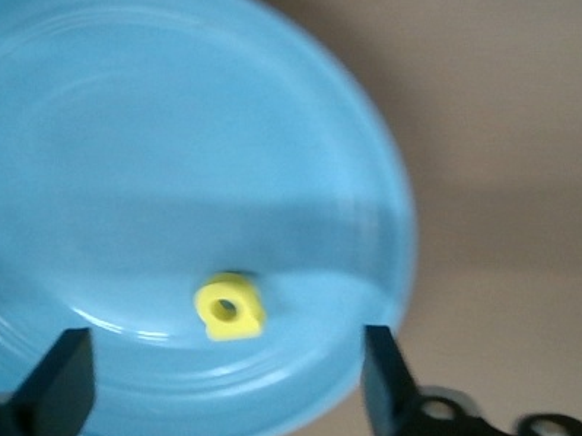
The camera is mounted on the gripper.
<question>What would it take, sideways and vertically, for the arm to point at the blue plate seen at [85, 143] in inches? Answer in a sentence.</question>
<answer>The end effector points straight at the blue plate seen at [85, 143] after shifting 2.2 inches left and 2.2 inches up.</answer>
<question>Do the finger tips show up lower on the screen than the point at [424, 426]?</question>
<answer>No.</answer>
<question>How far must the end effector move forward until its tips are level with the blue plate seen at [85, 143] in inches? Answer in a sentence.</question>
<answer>The gripper's remaining advance to be level with the blue plate seen at [85, 143] is 1.8 inches.</answer>
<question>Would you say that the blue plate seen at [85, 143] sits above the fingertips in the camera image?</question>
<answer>Yes.</answer>
